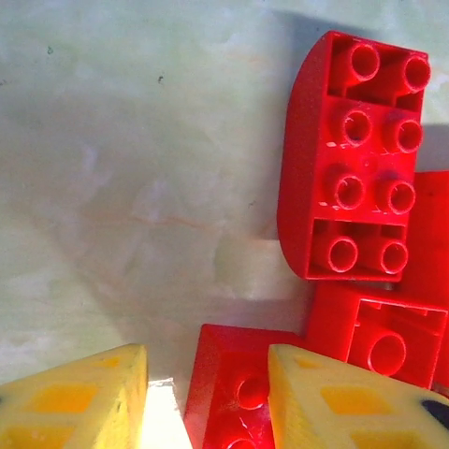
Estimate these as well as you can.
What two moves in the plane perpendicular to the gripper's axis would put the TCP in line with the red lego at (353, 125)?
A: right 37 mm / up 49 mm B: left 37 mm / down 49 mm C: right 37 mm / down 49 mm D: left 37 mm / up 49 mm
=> A
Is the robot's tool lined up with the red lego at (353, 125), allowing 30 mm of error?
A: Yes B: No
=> B
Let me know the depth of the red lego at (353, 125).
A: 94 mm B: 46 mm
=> A
